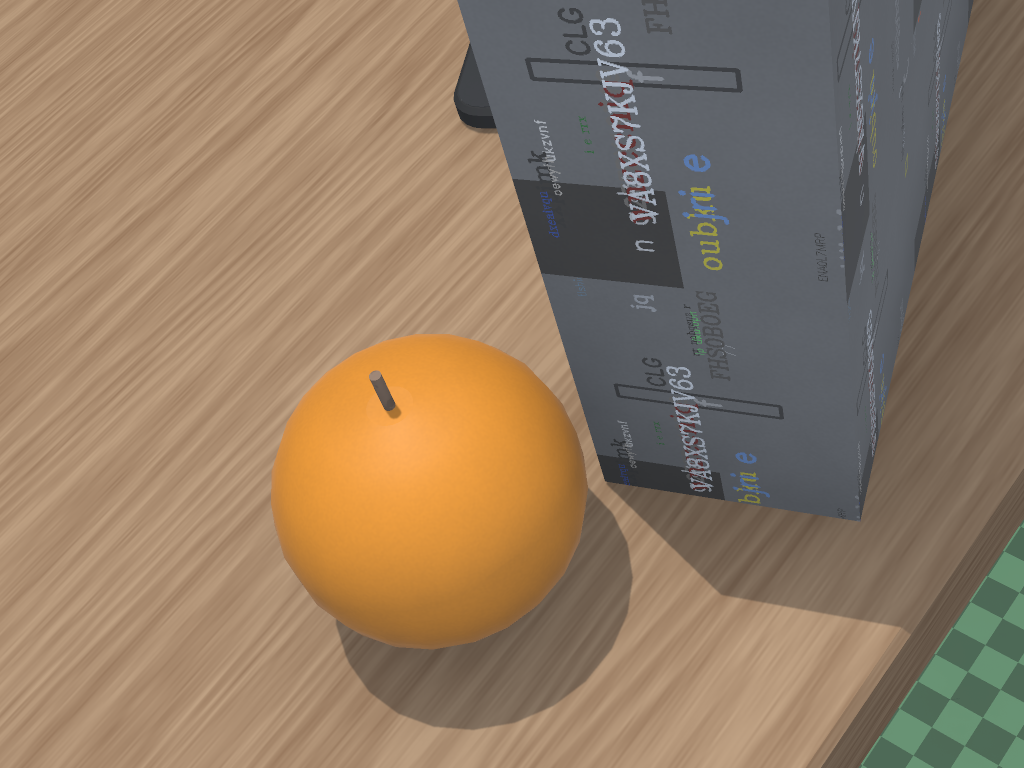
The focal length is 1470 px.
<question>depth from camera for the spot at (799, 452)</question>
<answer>It's roughly 0.312 m from the lens.</answer>
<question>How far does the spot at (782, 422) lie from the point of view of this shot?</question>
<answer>The depth is 0.305 m.</answer>
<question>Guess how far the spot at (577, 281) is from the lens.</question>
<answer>0.288 m or so.</answer>
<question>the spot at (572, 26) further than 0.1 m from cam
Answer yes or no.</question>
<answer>yes</answer>
